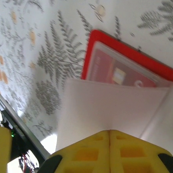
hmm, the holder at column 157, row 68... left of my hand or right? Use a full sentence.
In the photo, the holder at column 157, row 68 is found to the right of the gripper.
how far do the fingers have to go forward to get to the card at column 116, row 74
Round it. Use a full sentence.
In the gripper's forward direction, the gap from the tips to the card at column 116, row 74 measures 4cm.
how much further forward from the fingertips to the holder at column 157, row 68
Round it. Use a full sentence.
The forward distance from the fingertips along the tool axis to the holder at column 157, row 68 is 2cm.
